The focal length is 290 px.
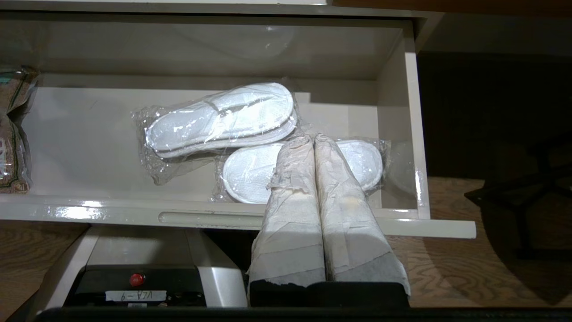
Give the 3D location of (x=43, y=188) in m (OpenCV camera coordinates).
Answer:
(-0.444, 0.042, 0.507)

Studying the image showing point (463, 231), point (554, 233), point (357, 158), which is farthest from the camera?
point (554, 233)

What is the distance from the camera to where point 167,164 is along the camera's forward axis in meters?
0.502

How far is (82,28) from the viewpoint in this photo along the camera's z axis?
422 millimetres

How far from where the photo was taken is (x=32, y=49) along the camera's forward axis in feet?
1.577

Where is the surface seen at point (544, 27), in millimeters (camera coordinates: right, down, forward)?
(350, -188, 378)

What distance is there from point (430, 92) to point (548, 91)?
392mm

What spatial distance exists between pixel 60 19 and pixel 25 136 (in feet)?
0.858

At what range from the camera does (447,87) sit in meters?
0.937

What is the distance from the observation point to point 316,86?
54.3 cm

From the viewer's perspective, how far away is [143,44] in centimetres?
45.7

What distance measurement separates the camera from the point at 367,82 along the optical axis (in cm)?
54.0

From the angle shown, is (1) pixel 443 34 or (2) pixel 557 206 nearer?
(1) pixel 443 34

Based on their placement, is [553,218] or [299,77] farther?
[553,218]

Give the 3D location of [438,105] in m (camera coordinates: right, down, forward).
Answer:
(0.496, -0.194, 0.921)

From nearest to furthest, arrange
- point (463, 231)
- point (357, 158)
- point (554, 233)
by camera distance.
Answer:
point (463, 231) < point (357, 158) < point (554, 233)

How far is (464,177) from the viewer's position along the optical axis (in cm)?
86.3

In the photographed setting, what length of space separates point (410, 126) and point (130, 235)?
595mm

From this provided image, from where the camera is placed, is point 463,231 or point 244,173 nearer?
point 463,231

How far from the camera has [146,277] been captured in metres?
0.592

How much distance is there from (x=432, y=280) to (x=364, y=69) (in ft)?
2.080

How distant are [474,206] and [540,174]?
239mm

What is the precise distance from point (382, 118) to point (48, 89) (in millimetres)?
645
